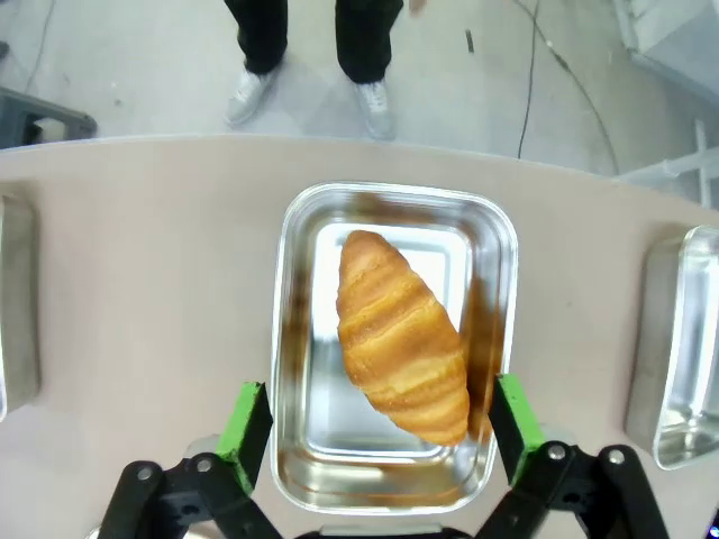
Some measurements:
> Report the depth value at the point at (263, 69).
~107.8 cm
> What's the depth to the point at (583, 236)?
~26.5 cm
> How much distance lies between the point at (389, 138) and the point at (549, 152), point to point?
~52.7 cm
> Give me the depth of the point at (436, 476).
~24.0 cm
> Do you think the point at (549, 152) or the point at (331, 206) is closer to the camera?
the point at (331, 206)
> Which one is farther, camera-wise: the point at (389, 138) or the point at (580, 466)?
the point at (389, 138)
